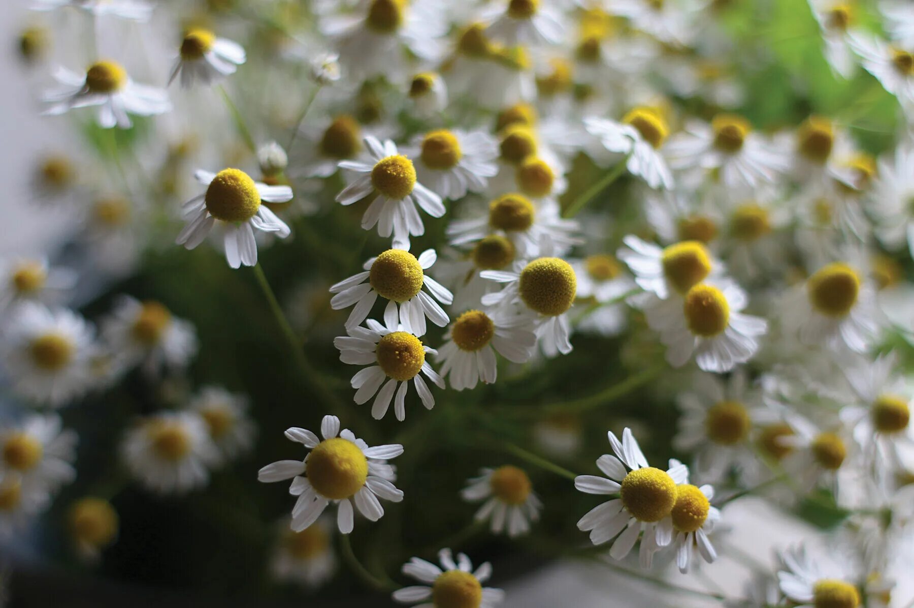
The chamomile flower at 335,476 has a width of 2.0 centimeters.
